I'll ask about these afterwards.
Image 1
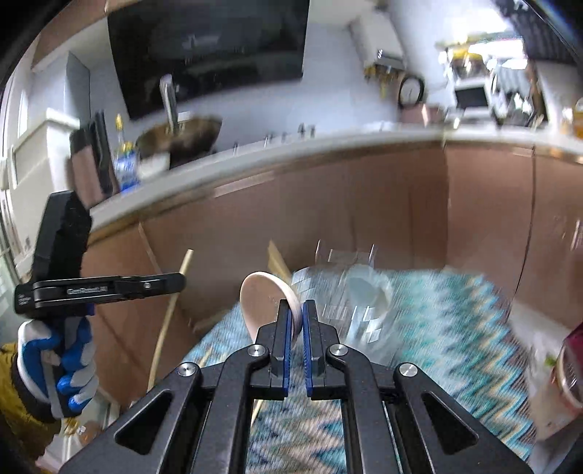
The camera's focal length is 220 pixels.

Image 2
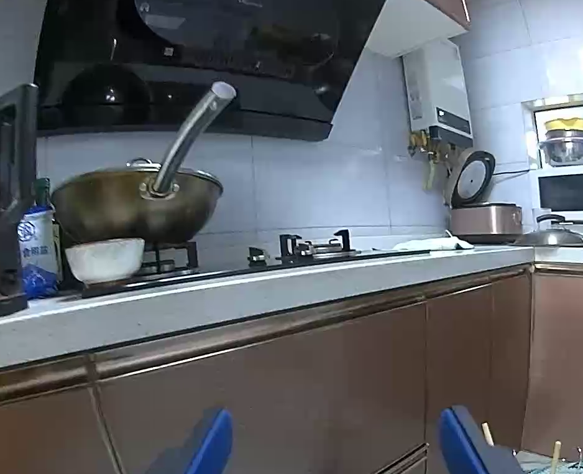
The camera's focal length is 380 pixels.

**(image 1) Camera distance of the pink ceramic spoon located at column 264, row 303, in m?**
0.152

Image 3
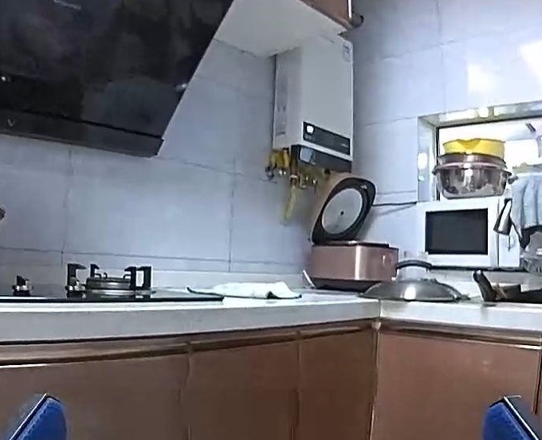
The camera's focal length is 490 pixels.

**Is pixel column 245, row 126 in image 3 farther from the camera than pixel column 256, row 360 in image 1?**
Yes

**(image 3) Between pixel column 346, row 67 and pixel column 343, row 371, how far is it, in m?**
1.263

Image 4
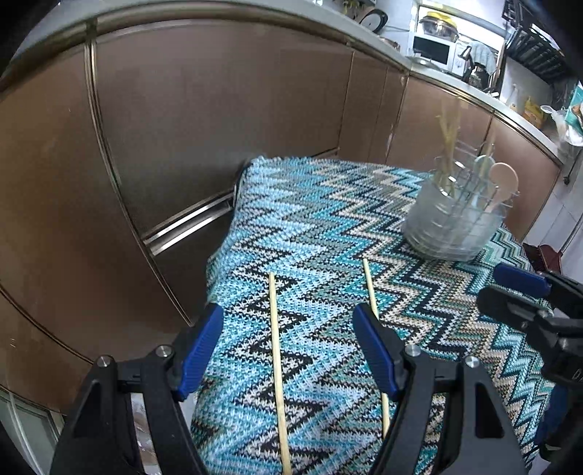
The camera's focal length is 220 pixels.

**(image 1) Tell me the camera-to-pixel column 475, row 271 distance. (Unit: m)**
0.845

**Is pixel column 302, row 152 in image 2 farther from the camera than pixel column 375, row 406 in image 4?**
Yes

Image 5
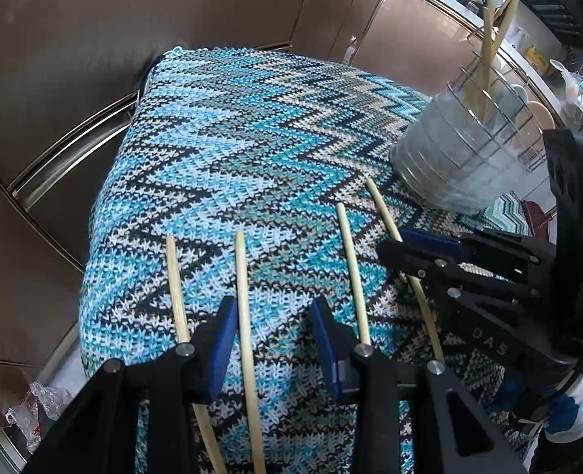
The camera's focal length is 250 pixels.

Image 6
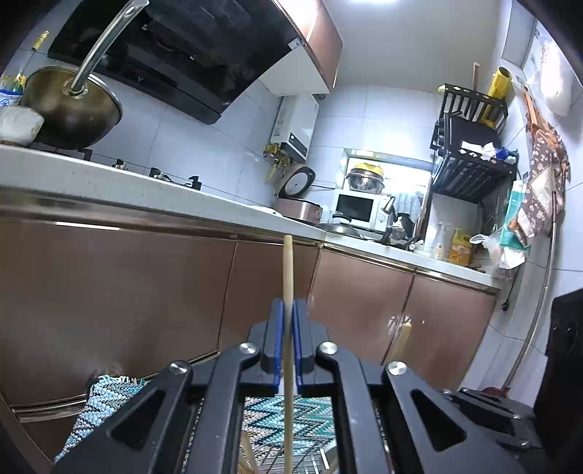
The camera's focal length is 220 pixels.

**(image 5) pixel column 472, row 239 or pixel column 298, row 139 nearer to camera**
pixel column 472, row 239

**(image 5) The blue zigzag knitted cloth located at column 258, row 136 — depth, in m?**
0.180

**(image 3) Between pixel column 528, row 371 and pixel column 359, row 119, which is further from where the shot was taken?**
pixel column 359, row 119

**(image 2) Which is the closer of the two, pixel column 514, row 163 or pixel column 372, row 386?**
pixel column 372, row 386

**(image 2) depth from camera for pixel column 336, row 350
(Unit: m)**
0.537

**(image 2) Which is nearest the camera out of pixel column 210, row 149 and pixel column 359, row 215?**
pixel column 210, row 149

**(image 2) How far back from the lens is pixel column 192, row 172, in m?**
0.590

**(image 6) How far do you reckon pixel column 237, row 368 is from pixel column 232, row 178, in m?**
1.243

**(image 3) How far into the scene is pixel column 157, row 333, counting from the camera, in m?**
0.769

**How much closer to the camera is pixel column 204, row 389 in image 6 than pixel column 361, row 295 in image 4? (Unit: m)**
0.156

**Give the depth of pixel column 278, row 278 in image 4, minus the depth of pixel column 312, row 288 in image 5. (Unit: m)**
0.089

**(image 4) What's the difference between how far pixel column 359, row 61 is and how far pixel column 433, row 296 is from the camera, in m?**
0.219

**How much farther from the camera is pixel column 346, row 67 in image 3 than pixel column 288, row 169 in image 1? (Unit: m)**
1.361

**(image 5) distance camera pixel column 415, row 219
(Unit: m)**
0.189

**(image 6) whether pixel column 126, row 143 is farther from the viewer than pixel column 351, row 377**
Yes

